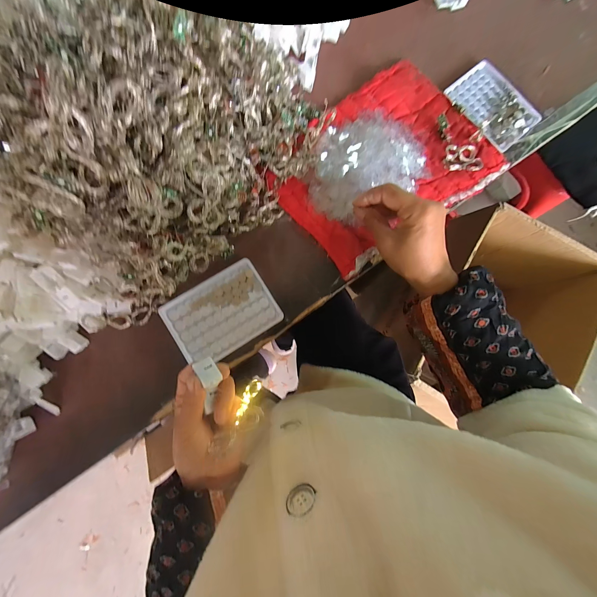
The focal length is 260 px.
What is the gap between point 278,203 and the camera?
1.215 ft

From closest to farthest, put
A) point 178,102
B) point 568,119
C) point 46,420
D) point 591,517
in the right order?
point 591,517 → point 178,102 → point 46,420 → point 568,119

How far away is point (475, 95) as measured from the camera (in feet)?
1.35

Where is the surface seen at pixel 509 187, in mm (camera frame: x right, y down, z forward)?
(943, -498, 1183)

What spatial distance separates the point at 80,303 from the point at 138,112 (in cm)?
22.0

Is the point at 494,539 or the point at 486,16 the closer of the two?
the point at 494,539

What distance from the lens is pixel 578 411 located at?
245 millimetres

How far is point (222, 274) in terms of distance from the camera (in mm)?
348

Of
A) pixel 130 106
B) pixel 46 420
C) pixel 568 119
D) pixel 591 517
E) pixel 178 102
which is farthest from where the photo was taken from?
pixel 568 119

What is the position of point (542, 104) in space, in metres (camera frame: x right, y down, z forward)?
(0.385, -0.307, 0.417)

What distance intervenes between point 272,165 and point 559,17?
1.900 ft

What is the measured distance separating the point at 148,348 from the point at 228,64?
33.4cm

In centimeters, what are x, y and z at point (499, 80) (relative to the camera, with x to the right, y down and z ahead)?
(31.7, -34.4, 41.7)

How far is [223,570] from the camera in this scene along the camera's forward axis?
19.3 cm

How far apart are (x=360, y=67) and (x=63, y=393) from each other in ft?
2.08

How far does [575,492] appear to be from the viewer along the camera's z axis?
148mm

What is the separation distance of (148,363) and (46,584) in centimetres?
133.8

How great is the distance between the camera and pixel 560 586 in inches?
4.85

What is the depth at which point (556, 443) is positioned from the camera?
0.20 m

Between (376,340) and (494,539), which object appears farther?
(376,340)

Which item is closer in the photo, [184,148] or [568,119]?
[184,148]

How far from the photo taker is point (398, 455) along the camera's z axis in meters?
0.20

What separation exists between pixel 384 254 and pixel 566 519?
0.768 ft
